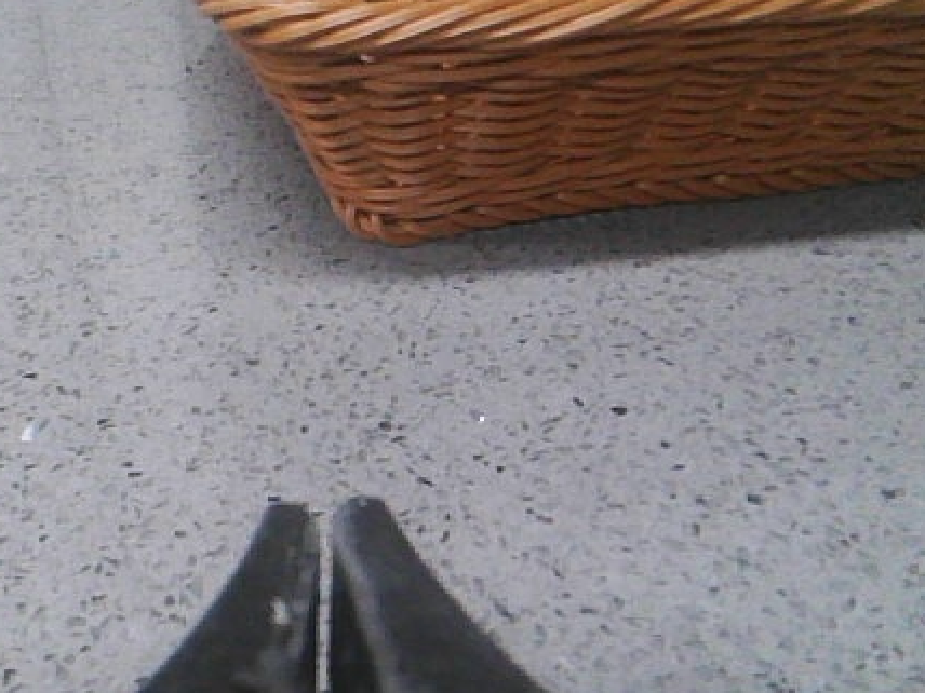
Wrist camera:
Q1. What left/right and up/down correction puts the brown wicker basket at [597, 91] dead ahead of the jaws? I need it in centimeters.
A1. Along its own axes, the gripper should go toward the brown wicker basket at [597, 91] by 6.0 cm to the right and 4.0 cm up.

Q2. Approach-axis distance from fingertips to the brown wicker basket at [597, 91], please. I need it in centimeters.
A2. Projected onto the approach axis, the distance from the fingertips to the brown wicker basket at [597, 91] comes to 12.4 cm.

